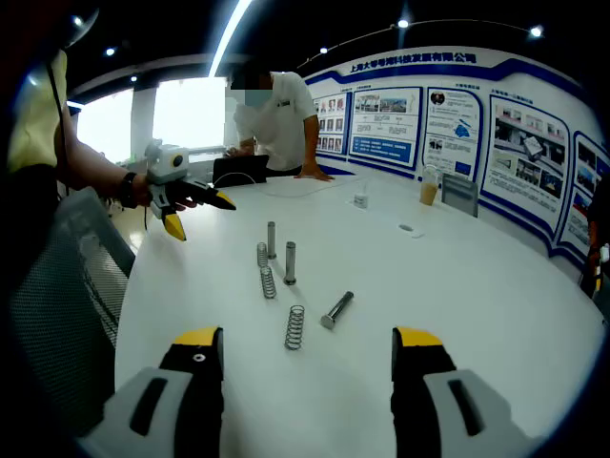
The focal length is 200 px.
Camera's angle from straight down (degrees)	65
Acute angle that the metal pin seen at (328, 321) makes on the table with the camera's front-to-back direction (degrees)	38
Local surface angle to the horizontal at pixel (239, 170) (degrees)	85
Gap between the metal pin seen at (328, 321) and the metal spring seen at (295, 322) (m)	0.018
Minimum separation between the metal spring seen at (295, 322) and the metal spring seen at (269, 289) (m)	0.029
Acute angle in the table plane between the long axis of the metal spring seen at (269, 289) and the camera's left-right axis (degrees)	74
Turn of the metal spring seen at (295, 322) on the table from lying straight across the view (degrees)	87
